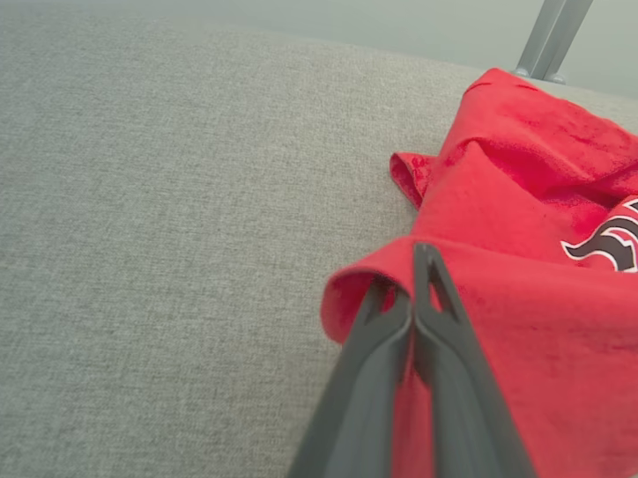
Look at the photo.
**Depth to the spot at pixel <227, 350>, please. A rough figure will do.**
The z-distance from the camera to the spot at pixel <227, 350> is 18 centimetres.

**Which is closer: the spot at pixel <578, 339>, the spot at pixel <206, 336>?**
Comparing the spot at pixel <578, 339> and the spot at pixel <206, 336>, the smaller distance from the camera belongs to the spot at pixel <578, 339>.

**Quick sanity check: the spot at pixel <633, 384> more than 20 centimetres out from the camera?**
no

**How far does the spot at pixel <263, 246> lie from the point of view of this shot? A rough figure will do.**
From where the picture was taken, the spot at pixel <263, 246> is about 21 centimetres away.

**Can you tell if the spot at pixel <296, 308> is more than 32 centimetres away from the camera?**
no

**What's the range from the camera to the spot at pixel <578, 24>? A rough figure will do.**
Looking through the camera, the spot at pixel <578, 24> is about 61 centimetres away.

